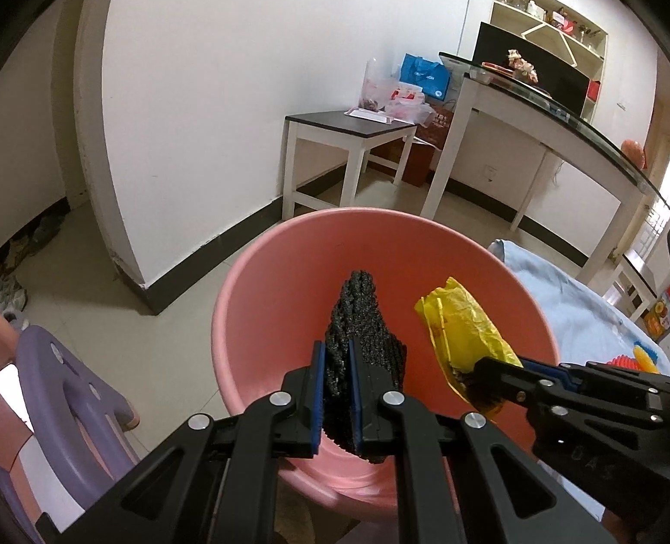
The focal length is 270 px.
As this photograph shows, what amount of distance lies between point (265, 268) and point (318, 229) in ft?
0.188

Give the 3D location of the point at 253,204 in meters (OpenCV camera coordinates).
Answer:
(-0.297, -0.249, 0.918)

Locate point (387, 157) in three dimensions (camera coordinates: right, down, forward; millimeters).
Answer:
(353, -777, 1668)

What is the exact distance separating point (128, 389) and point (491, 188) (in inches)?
85.97

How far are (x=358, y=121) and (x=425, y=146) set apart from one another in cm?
79.0

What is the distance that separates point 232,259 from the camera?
888 millimetres

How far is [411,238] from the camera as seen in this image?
22.9 centimetres

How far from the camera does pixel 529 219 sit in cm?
154.1

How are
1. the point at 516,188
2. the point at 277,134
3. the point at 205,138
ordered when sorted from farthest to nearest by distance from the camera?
the point at 516,188
the point at 277,134
the point at 205,138

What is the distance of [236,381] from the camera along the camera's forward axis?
111mm

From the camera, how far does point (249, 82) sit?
60.3 centimetres

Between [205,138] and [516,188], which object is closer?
[205,138]

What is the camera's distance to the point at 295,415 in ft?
0.249

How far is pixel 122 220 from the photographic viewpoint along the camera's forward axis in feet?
1.522

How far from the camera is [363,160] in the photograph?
1.669m

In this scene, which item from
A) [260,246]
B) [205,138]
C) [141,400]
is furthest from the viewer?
[205,138]

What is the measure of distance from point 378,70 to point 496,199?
3.899ft

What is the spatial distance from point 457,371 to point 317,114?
1.075 m

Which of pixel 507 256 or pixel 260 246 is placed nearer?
pixel 260 246

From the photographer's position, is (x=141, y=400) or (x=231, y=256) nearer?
(x=141, y=400)

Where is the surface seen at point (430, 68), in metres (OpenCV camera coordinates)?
(0.601, -1.304, 1.246)

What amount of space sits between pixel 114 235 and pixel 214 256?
35.6 centimetres

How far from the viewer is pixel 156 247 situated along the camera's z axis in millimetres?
595
